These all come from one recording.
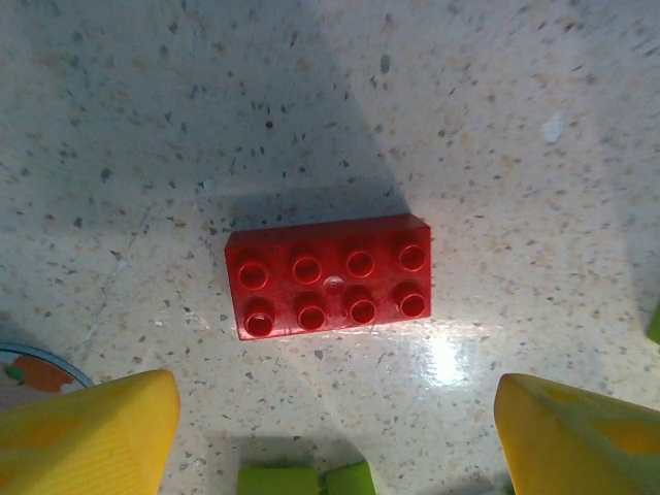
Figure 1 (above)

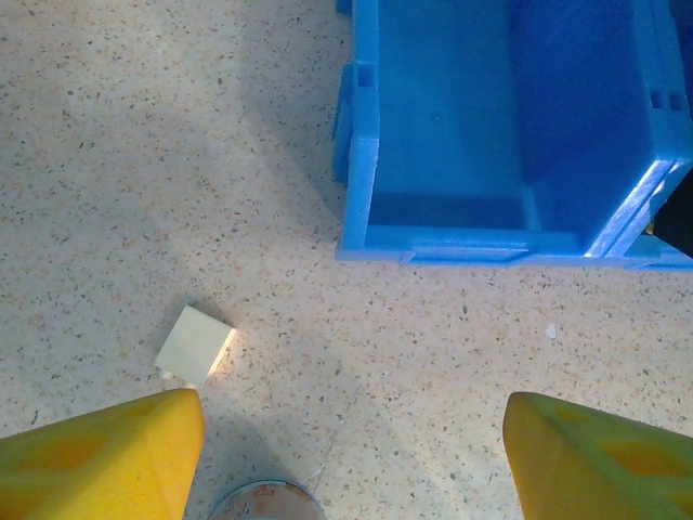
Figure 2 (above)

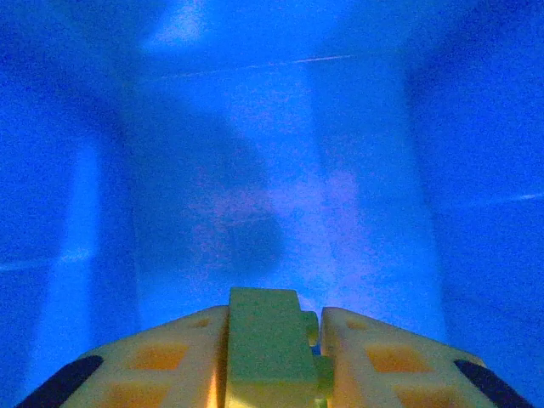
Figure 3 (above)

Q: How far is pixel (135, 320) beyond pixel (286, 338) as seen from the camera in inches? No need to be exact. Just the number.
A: 2
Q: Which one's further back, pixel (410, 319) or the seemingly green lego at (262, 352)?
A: pixel (410, 319)
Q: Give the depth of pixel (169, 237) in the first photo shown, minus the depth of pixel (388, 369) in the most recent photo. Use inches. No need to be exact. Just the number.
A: 3
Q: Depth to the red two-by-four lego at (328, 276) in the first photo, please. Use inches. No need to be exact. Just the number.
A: 5
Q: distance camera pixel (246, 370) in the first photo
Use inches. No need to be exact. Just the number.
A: 6
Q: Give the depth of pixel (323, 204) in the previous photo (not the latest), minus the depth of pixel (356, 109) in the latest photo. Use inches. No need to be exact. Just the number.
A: 6
